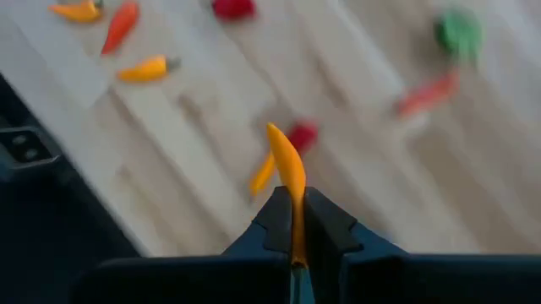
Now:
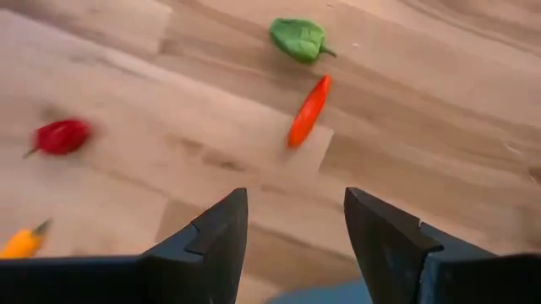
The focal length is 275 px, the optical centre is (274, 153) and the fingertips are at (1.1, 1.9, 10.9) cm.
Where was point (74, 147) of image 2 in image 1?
[232, 16]
